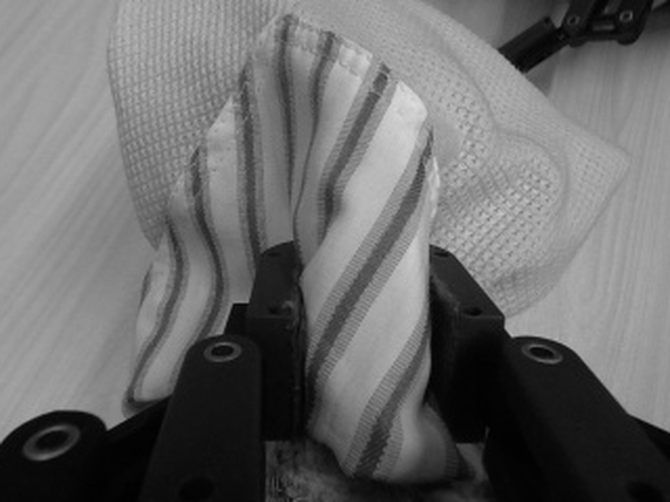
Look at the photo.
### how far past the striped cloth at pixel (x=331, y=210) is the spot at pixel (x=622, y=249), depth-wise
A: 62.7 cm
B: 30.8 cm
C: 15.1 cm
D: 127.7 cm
C: 15.1 cm

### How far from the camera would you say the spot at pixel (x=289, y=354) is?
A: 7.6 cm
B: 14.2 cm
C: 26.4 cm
A: 7.6 cm

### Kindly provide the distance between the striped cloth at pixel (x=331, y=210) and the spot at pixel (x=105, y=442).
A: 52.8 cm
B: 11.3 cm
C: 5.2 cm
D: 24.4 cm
C: 5.2 cm

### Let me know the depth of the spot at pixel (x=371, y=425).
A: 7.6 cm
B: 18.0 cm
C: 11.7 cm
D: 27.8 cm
A: 7.6 cm

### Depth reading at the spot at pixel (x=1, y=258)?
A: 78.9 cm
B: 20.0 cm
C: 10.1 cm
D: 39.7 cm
B: 20.0 cm

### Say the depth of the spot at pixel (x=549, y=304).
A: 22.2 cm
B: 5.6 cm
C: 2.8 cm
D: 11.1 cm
A: 22.2 cm

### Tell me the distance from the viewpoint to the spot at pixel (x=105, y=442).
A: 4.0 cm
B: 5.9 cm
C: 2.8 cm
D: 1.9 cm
B: 5.9 cm

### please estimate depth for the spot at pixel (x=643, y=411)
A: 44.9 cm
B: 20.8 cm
B: 20.8 cm

